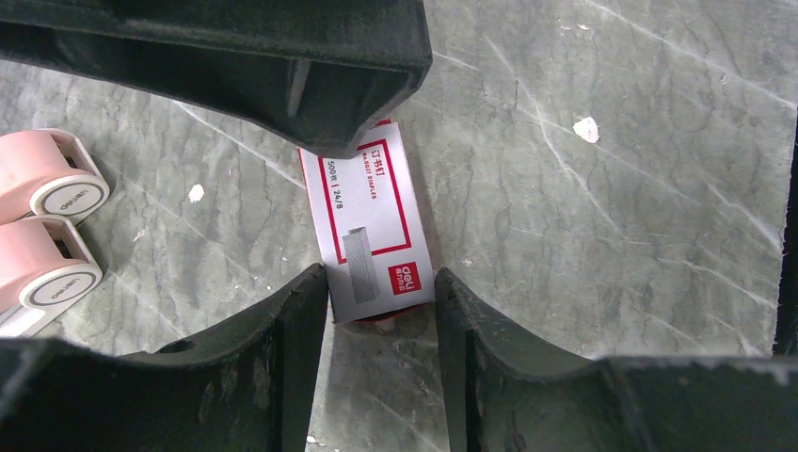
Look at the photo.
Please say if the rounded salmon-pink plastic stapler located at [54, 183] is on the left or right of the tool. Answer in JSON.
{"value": "left"}
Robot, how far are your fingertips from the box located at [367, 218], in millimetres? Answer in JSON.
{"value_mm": 22}
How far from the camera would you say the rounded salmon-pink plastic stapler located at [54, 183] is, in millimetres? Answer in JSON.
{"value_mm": 149}
